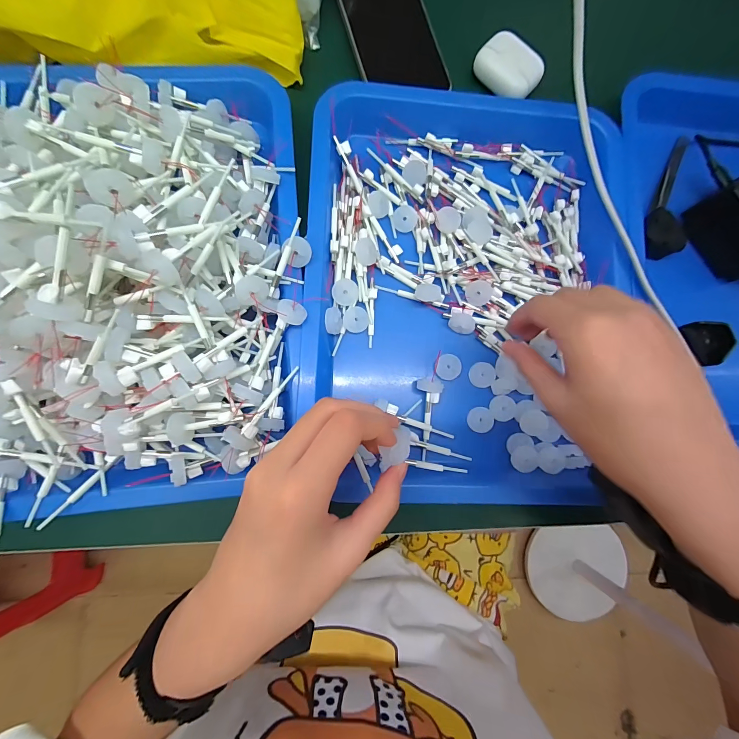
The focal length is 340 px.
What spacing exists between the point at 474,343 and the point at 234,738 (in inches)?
13.17

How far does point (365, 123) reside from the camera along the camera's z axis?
28.9cm

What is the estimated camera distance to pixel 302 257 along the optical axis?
246 millimetres

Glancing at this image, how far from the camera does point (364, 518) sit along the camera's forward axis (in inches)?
7.01

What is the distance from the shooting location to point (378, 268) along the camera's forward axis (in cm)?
28.2

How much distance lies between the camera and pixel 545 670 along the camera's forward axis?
100.4 cm

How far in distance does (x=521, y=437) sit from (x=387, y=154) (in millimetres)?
268

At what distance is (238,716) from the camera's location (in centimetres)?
25.2

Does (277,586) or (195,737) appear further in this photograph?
(195,737)

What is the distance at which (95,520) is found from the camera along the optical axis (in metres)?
0.263

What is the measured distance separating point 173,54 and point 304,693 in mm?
535

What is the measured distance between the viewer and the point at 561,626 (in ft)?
3.315

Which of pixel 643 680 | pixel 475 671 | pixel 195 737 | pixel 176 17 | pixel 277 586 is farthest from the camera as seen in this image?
pixel 643 680

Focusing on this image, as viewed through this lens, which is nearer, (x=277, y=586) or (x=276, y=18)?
(x=277, y=586)

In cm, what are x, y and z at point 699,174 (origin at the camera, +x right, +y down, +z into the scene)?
(29.5, -17.5, 30.1)

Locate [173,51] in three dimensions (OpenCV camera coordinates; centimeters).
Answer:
(-15.9, -25.9, 27.5)

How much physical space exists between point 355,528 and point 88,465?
184 mm

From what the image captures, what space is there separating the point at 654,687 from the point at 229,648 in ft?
4.567

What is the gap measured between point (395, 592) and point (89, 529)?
30.6 cm

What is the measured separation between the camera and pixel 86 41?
24.7cm

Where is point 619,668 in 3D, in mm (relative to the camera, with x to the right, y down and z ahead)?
(738, 881, 994)

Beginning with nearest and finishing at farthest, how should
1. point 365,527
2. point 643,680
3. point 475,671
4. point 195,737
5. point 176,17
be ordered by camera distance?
point 365,527 < point 195,737 < point 176,17 < point 475,671 < point 643,680

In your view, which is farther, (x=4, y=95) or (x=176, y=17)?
(x=176, y=17)
